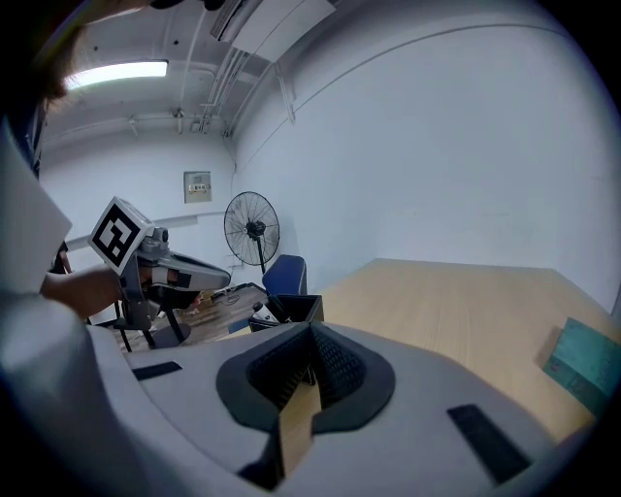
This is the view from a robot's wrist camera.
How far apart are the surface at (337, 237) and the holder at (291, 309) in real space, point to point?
836 mm
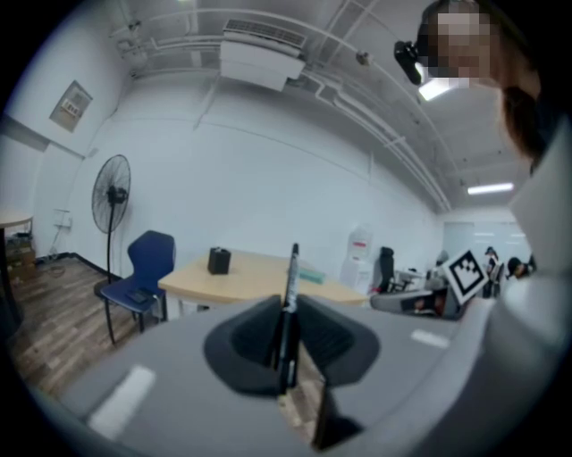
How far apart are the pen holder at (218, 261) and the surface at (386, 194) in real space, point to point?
2760 mm
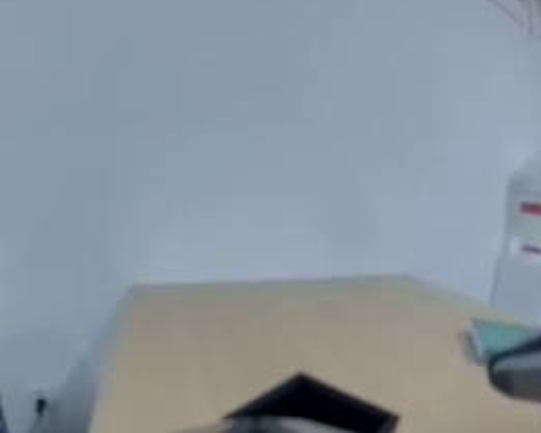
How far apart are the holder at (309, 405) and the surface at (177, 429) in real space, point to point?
170 mm
